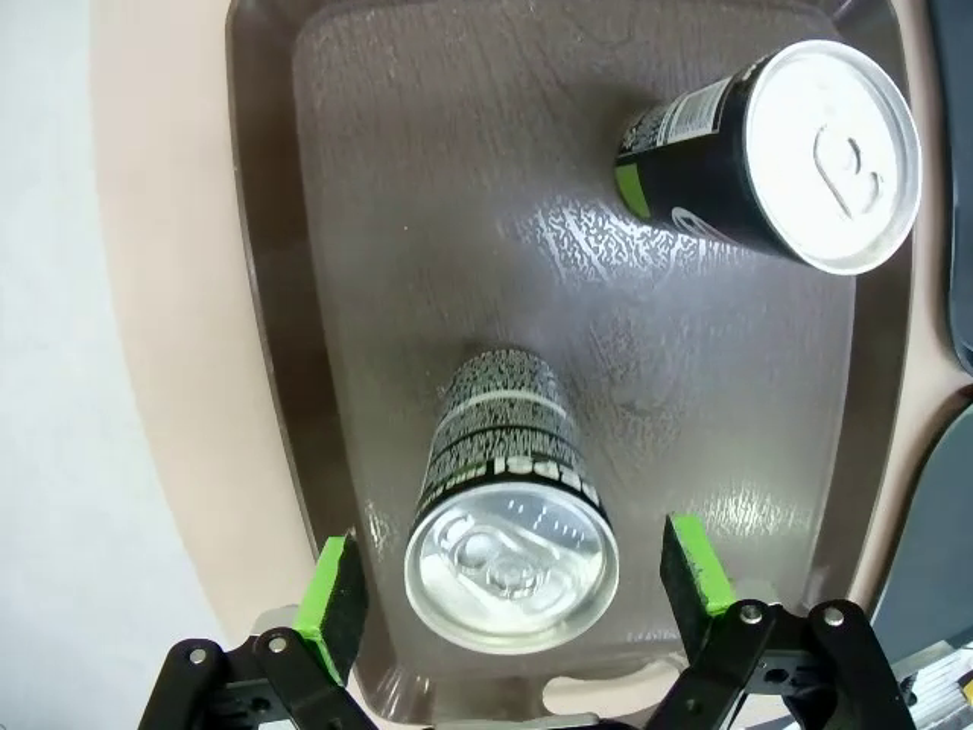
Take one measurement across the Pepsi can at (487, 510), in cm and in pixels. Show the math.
Actual size ≈ 4.5 cm
Edges: (407, 540), (585, 476)
Size in the image = √((585 − 407)² + (540 − 476)²) = 189 px
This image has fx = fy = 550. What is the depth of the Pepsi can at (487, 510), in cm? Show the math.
Depth = focal length × actual size / size in the image = 550 × 4.5 / 189 = 13.1 cm
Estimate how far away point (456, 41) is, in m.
0.18
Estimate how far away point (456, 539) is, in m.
0.12
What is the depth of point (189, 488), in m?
0.25
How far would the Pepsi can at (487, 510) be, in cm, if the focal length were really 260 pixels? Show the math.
Depth = focal length × actual size / size in the image = 260 × 4.5 / 189 = 6.2 cm
